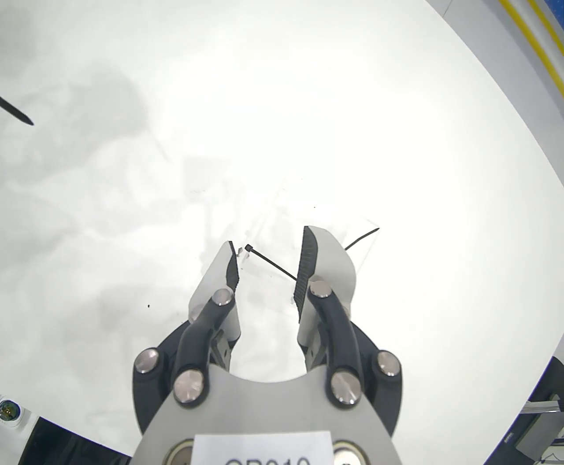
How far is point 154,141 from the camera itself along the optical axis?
0.596 ft

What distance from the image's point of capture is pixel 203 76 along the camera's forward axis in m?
0.186

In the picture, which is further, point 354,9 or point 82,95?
point 354,9

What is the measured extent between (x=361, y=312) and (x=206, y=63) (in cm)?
28.9

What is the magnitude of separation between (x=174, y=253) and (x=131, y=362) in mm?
106

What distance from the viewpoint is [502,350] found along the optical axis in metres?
0.288

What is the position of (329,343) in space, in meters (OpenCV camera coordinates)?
(0.017, 0.038, 0.069)

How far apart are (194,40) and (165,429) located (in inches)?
10.07

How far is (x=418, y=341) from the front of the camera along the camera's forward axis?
0.252 metres

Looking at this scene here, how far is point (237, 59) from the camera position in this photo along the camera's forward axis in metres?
0.191

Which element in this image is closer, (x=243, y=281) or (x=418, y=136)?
(x=243, y=281)

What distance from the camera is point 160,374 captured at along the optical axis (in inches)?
2.51

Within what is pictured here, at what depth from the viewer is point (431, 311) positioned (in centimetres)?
25.4

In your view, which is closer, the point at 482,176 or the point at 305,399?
the point at 305,399

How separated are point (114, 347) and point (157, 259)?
0.087 metres

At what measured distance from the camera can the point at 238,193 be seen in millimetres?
200

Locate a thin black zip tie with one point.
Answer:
(269,263)

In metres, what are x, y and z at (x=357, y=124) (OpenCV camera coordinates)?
(0.084, -0.105, 0.221)
